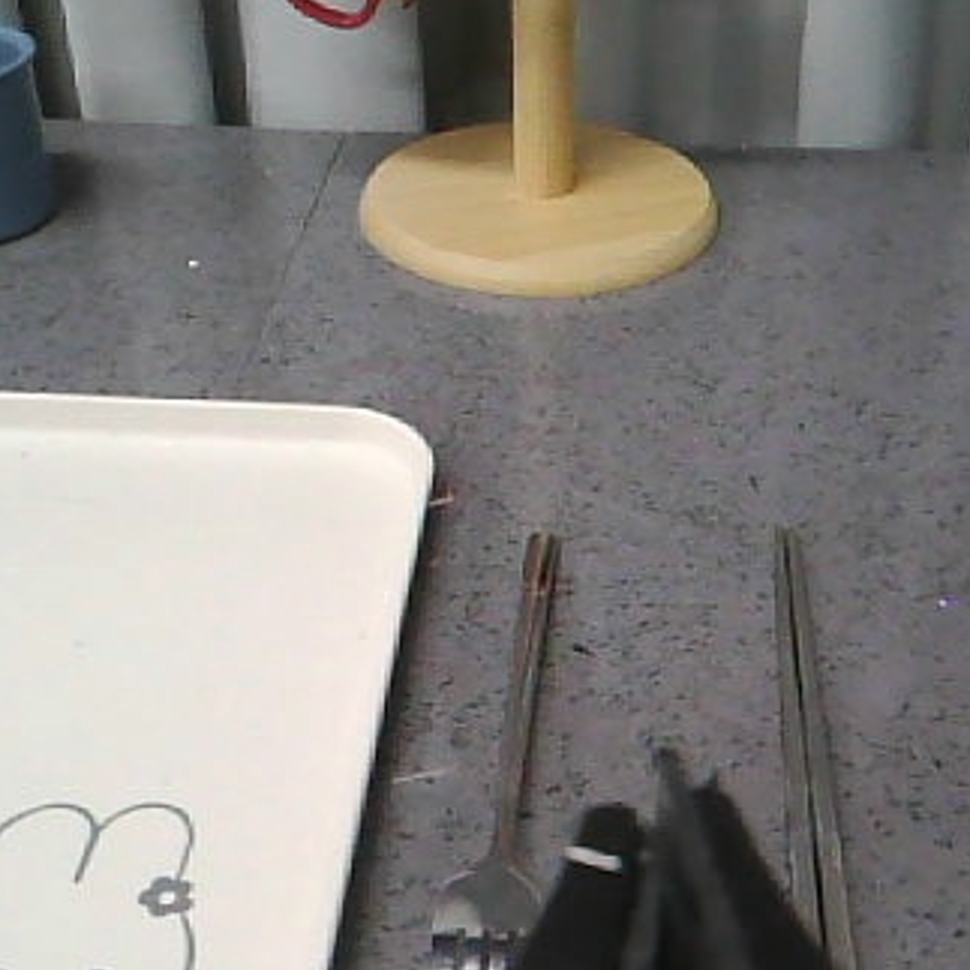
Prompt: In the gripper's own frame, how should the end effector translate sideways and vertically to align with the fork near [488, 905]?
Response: 36 mm left, then 119 mm down

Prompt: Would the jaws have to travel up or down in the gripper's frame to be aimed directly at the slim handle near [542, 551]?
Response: down

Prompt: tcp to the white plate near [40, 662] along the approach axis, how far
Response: roughly 250 mm

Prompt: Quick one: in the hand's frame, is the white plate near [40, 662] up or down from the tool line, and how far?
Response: 102 mm down

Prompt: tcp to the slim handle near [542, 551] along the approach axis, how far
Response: roughly 303 mm

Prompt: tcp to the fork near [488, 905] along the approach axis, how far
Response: roughly 167 mm

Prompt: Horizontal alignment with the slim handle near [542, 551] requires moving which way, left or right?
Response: left

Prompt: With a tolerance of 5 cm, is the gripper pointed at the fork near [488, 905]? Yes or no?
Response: no

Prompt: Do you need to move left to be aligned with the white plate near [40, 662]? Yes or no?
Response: yes

